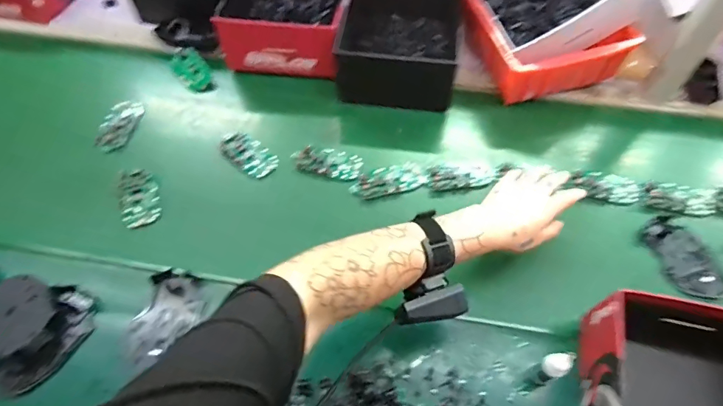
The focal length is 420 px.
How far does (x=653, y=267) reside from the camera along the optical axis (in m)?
0.523

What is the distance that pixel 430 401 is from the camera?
0.431 meters

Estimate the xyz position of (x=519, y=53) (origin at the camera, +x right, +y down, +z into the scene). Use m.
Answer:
(0.230, -0.216, 0.608)

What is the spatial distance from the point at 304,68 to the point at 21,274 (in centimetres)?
47.4

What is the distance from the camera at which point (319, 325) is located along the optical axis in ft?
1.107

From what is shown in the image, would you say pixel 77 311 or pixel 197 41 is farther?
pixel 197 41

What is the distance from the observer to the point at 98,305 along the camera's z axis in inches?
19.49

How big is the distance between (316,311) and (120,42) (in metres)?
0.756

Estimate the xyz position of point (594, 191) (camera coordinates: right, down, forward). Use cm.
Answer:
(33.1, -1.6, 58.1)

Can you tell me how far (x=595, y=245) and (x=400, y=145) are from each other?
1.024ft

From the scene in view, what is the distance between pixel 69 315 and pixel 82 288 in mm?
33

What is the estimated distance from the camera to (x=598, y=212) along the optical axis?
57.1cm

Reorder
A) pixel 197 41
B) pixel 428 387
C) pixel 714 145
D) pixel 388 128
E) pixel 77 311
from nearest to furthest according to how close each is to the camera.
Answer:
pixel 428 387
pixel 77 311
pixel 388 128
pixel 197 41
pixel 714 145

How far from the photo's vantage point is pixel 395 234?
1.299 ft

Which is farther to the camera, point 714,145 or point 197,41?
point 714,145

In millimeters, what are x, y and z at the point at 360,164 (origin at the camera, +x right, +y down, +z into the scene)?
(-1, -55, 616)

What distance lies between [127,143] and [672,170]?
138.4cm

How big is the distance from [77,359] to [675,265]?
0.721 m

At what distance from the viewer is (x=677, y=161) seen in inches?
47.08

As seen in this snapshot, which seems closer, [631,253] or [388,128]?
[631,253]

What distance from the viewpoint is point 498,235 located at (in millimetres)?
434

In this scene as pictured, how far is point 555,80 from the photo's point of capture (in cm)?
64.7

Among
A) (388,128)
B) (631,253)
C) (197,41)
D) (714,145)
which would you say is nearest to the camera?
(631,253)
